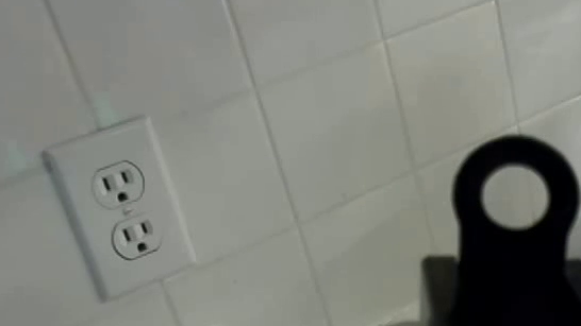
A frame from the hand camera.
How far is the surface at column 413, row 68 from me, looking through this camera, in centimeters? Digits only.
62.2

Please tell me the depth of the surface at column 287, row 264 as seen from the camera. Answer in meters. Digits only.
0.608

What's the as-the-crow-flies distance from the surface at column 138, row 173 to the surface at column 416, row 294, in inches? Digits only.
10.6

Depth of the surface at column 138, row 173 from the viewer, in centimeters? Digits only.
54.2

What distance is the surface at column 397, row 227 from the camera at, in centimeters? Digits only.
64.7

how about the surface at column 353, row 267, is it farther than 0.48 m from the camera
yes

